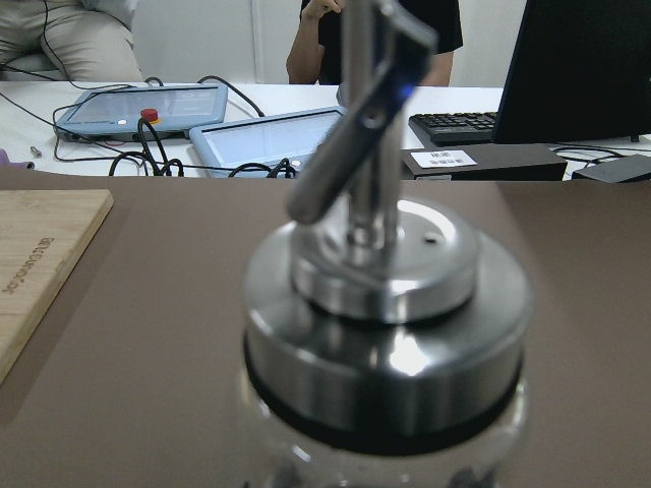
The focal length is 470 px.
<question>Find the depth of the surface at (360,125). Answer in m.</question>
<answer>0.136 metres.</answer>
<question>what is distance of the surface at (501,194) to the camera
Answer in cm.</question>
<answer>49.8 centimetres.</answer>
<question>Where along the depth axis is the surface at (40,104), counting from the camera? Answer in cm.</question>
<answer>100.2 centimetres.</answer>
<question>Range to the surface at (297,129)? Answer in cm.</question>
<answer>83.0 centimetres.</answer>
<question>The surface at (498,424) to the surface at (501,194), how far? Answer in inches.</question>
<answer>13.7 inches.</answer>
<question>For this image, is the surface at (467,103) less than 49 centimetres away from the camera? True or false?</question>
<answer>False.</answer>
